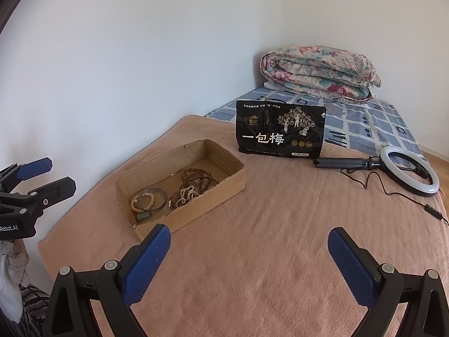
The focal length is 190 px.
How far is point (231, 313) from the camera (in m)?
0.219
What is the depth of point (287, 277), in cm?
26.3
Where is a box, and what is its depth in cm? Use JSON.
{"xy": [162, 170], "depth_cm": 43.9}
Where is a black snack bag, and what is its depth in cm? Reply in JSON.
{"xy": [269, 127], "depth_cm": 49.4}
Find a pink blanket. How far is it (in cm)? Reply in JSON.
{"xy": [248, 279], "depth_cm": 26.3}
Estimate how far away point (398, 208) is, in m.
0.352
